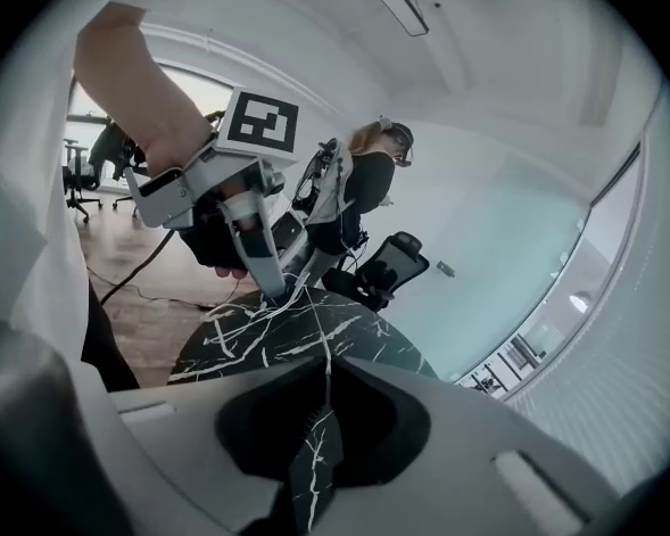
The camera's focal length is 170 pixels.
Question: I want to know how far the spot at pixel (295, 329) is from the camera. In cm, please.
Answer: 43.4

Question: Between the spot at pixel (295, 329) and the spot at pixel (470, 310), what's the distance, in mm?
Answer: 1638

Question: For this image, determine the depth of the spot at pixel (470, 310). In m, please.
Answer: 1.318

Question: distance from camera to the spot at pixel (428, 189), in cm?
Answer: 173.6

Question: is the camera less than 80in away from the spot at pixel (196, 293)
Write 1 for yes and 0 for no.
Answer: 1

